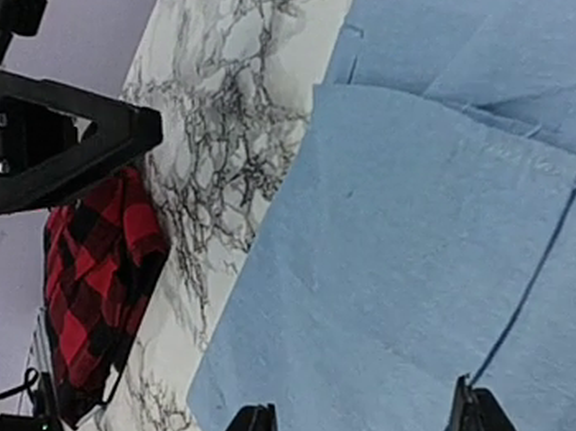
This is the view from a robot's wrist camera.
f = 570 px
Estimate the camera's range to the surface at <48, 60>.
(A) 15.6 in (B) 23.8 in
-> (B)
Which is farther out, the surface at <218, 415> or the surface at <459, 287>?
(A) the surface at <459, 287> (B) the surface at <218, 415>
-> (B)
Distance between the surface at <427, 341> and the surface at <48, 60> please
(A) 22.7 in (B) 49.1 in
-> (A)
Camera distance of the surface at <427, 341>?
(A) 12.5 in (B) 7.2 in (C) 4.1 in (D) 2.4 in
-> (B)
